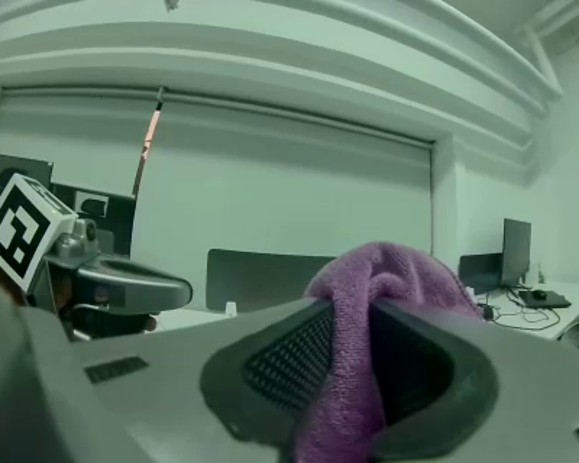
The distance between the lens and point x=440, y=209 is forty-six inches.
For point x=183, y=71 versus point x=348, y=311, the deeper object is point x=183, y=71.
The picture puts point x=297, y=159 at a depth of forty-six inches.
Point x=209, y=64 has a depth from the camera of thirty-five inches.
